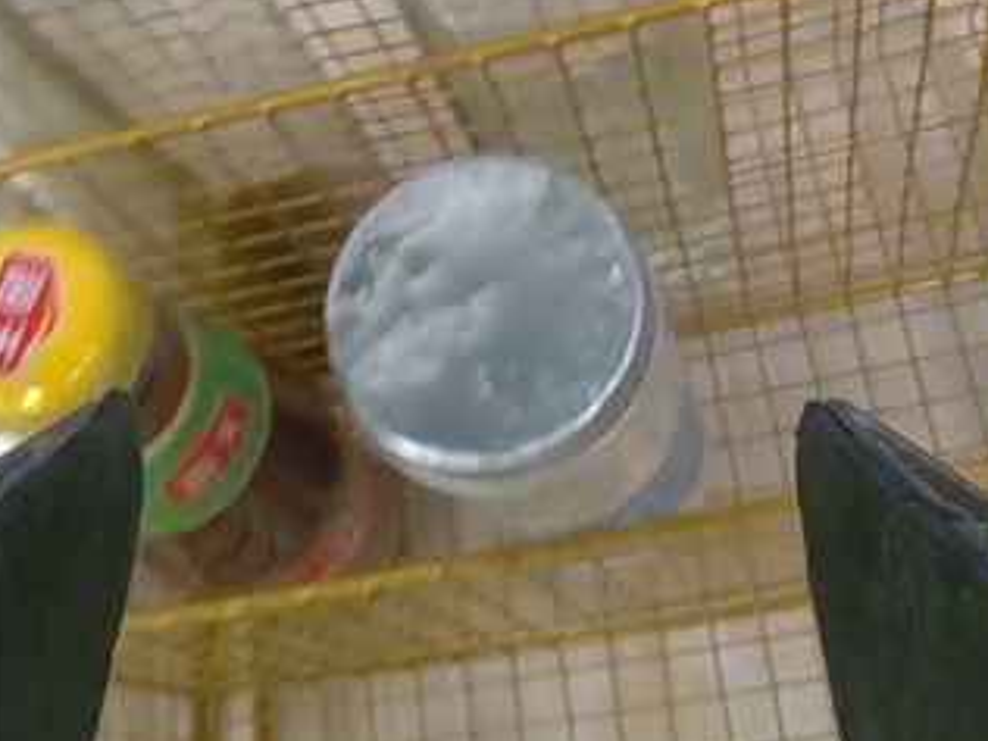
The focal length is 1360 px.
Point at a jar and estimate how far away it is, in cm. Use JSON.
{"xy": [508, 364], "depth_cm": 22.8}
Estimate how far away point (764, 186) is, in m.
0.423
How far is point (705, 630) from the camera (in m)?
0.381
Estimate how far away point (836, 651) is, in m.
0.133
